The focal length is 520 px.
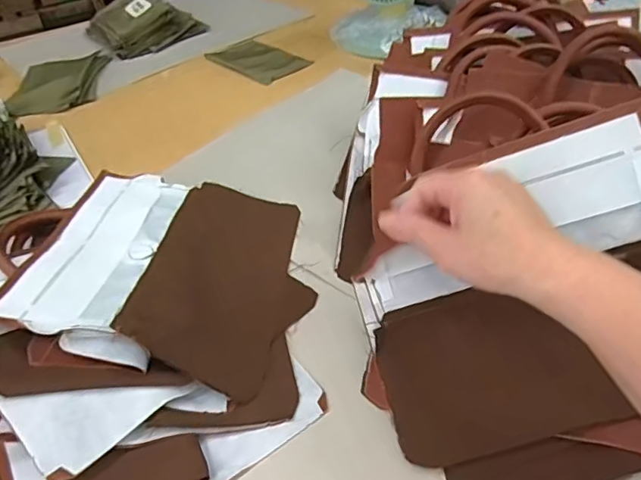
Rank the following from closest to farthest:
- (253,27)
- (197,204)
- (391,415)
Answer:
(391,415) < (197,204) < (253,27)

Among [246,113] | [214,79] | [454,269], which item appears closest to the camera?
[454,269]

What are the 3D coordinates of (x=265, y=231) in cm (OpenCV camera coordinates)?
(-5.8, -0.9, 54.7)

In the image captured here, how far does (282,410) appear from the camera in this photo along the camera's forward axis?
0.394 m

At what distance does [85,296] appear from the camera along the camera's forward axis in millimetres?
418

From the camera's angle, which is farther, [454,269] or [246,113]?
[246,113]

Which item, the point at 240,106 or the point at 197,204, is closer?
the point at 197,204

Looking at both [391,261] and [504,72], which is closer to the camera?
[391,261]

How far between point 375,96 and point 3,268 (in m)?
0.371

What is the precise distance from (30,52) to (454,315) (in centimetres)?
102.5

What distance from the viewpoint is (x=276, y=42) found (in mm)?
1002

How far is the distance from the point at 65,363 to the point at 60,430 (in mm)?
47

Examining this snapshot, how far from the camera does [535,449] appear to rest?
0.342 meters

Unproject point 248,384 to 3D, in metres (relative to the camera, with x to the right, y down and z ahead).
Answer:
(-0.056, 0.113, 0.404)

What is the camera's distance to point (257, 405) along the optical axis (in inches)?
15.60

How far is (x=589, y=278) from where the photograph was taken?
28.2 cm

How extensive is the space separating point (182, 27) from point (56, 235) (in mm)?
695

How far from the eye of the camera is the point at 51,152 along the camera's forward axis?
2.441ft

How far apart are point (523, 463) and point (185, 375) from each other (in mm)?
241

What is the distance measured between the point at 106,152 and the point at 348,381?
51.0 cm

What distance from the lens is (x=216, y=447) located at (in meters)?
0.371

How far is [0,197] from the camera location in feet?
2.034

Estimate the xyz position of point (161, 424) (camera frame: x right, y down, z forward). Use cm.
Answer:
(-11.4, 13.2, 37.0)
